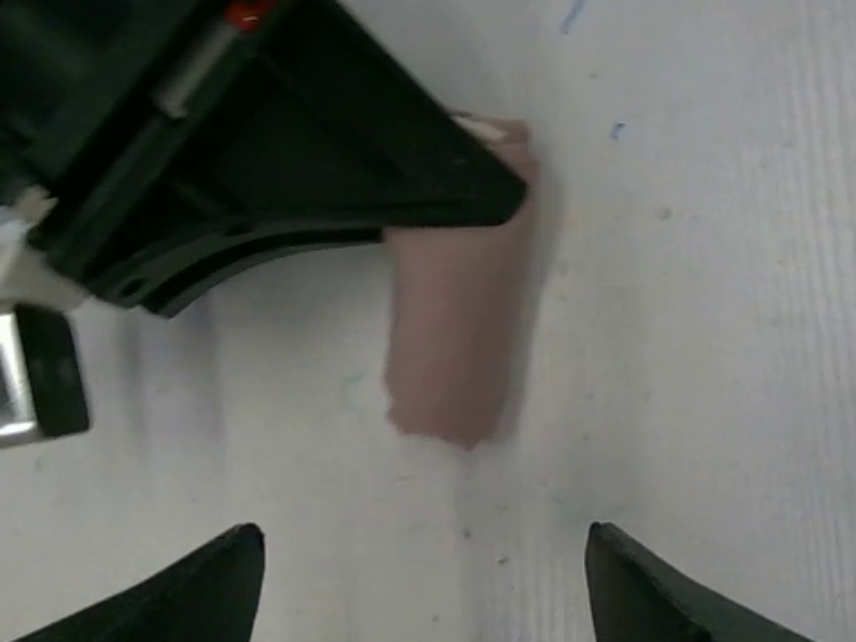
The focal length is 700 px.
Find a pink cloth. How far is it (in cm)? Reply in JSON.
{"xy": [460, 276], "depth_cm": 22.2}
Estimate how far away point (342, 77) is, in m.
0.186
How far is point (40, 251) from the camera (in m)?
0.176
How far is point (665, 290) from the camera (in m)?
0.219
